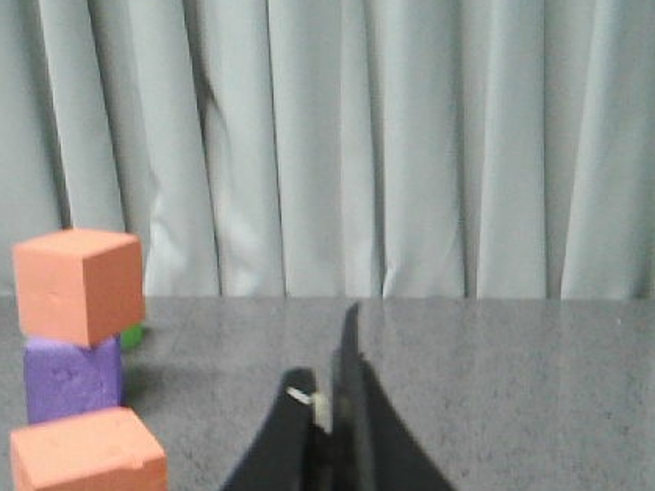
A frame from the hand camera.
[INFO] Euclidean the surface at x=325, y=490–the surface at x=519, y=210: 29 inches
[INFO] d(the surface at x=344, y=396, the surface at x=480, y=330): 25 inches
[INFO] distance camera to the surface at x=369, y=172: 31 inches
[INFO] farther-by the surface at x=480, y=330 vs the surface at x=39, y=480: 14 inches
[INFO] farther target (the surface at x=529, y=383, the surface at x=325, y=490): the surface at x=529, y=383
